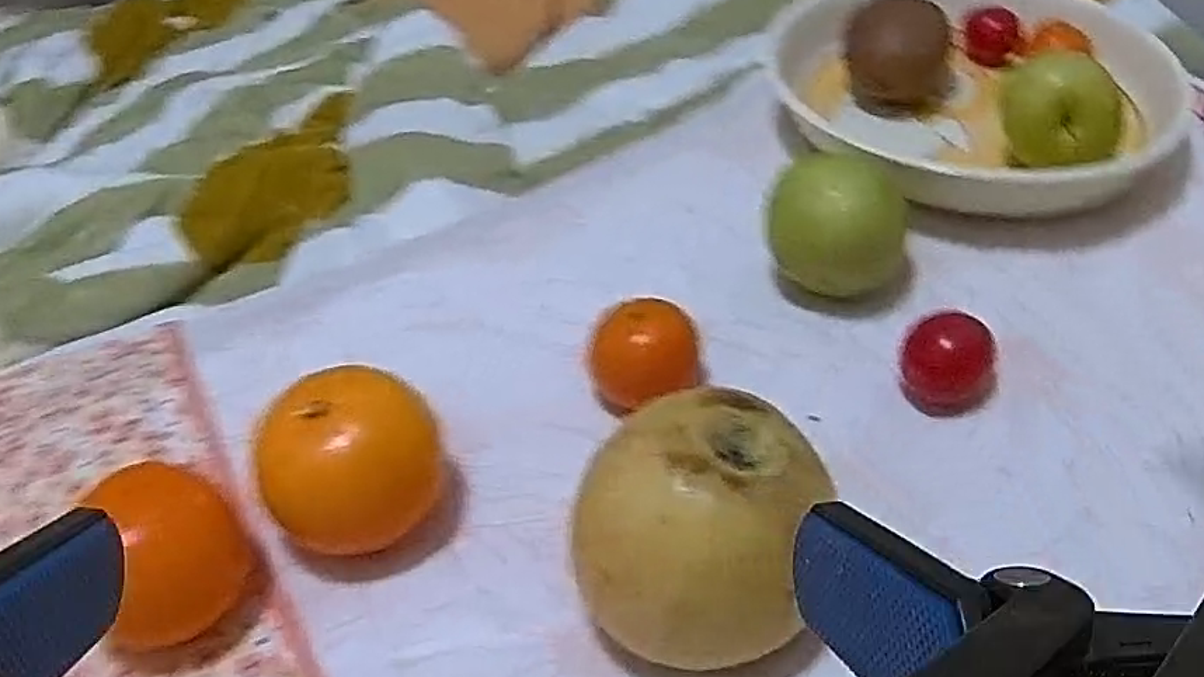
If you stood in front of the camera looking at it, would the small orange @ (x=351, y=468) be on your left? no
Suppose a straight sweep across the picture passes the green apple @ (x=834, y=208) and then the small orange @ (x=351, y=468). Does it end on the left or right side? left
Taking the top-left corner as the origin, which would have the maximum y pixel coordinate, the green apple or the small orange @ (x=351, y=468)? the small orange
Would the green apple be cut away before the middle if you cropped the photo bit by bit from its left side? no
